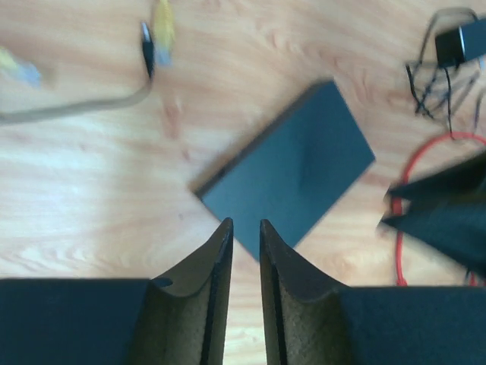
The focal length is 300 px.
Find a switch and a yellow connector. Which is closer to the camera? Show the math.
Switch: at (292, 174), depth ≈ 26.2 cm
Yellow connector: at (164, 26), depth ≈ 21.3 cm
Compare the depths: 21.3 < 26.2
Closer to the camera: yellow connector
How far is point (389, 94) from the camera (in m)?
0.33
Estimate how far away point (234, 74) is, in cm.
25.0
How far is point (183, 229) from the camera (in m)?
0.26
